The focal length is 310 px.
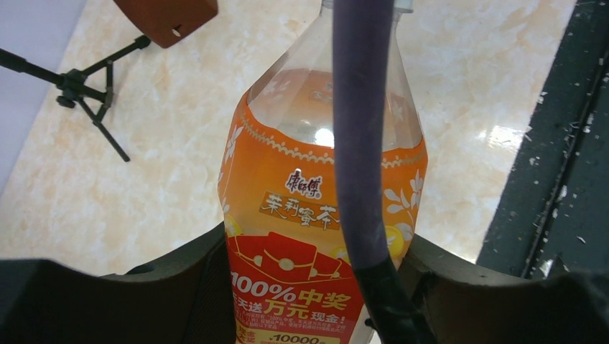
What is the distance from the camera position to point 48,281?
36mm

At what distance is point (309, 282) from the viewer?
0.308ft

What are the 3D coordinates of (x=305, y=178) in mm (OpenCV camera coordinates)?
(-1, 2, 84)

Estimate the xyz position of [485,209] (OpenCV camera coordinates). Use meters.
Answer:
(0.159, 0.034, 0.278)

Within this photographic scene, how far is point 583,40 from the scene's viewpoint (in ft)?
0.911

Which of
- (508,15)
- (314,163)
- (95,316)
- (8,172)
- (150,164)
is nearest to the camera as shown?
(95,316)

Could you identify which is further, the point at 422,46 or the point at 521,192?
the point at 422,46

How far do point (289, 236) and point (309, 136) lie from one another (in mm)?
29

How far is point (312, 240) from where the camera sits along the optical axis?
8.8 cm

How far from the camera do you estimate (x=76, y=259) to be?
0.445 meters

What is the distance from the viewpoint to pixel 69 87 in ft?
1.328

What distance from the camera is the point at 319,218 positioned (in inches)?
3.35

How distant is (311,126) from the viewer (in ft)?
0.281

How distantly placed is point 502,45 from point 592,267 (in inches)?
8.21

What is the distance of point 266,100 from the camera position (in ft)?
0.303

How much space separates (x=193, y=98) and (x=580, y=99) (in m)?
0.425

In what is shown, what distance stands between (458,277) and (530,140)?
0.270 metres

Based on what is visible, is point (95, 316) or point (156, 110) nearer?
point (95, 316)

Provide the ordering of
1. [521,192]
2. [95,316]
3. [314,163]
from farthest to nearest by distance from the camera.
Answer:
1. [521,192]
2. [314,163]
3. [95,316]

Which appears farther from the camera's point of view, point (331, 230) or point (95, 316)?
point (331, 230)

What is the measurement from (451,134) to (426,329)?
0.857 feet

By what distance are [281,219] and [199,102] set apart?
1.218 feet

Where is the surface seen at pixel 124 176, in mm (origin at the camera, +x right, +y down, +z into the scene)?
(-263, 7, 439)
